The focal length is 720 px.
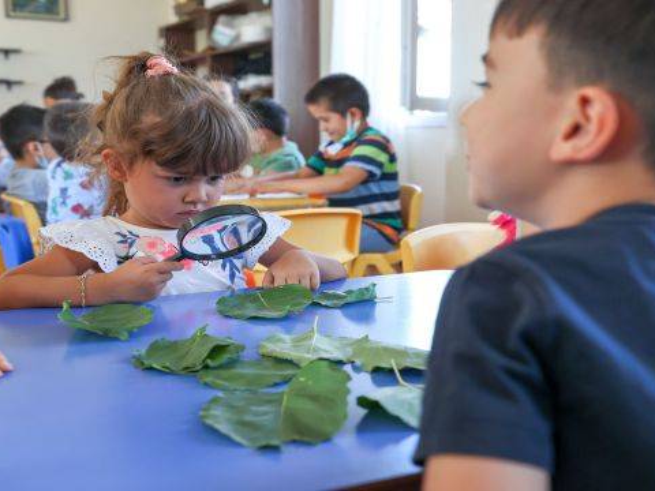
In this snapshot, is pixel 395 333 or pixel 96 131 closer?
pixel 395 333

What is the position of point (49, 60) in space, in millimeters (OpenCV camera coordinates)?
(-3062, -2038, 7907)

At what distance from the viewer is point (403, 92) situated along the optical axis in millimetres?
4973

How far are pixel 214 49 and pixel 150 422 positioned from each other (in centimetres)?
595

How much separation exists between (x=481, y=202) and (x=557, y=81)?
0.42 ft

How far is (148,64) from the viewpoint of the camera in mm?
1682

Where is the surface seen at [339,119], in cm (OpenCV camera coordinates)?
(6, -66, 376)

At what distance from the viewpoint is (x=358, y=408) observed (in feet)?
2.41

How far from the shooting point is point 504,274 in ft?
1.56

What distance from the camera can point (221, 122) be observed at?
5.13 ft

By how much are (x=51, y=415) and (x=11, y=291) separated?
2.05 ft

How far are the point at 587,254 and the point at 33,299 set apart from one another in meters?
1.04

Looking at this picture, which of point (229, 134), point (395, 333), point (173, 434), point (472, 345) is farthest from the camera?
point (229, 134)

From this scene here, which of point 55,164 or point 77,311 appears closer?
point 77,311

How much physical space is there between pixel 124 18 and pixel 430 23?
480 centimetres

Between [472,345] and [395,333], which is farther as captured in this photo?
[395,333]

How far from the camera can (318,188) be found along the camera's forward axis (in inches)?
134

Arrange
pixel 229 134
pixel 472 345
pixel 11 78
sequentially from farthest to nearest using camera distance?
pixel 11 78 → pixel 229 134 → pixel 472 345

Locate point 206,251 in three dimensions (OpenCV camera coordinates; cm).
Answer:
(-21, 1, 124)

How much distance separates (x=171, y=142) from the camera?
4.97 feet

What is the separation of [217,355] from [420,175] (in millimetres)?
3916

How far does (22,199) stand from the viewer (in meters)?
3.33

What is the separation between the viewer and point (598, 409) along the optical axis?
0.47 meters
